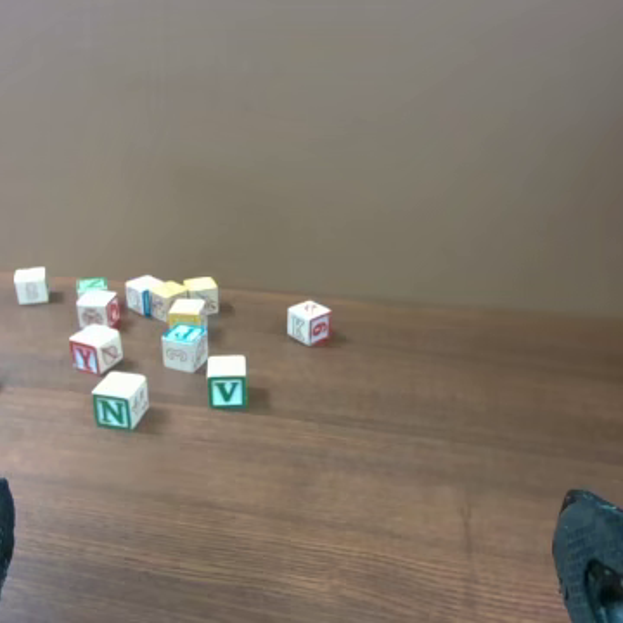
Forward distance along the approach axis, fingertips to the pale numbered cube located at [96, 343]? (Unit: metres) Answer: around 0.348 metres
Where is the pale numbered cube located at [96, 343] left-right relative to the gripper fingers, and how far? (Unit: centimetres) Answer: left by 16.3 centimetres
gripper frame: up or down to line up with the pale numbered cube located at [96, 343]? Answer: down
